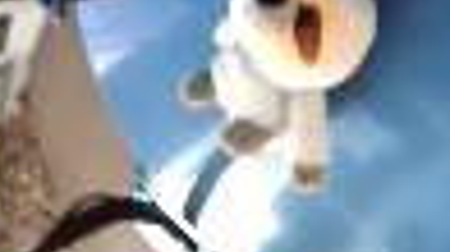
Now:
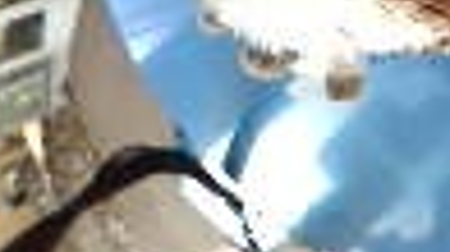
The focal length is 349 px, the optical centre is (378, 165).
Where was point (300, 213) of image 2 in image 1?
[253, 251]
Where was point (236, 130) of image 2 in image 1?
[199, 174]
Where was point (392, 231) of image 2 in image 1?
out of view
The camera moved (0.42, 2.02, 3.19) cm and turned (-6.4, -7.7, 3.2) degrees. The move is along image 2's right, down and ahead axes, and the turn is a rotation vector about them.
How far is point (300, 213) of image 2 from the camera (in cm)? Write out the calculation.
Same point in image 1: (253, 251)
Lens distortion: too large to triangulate
Depth by eye ~ 37.1 cm
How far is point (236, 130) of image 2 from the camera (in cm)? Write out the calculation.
Same point in image 1: (199, 174)
Lens distortion: too large to triangulate
Depth by eye ~ 36.2 cm
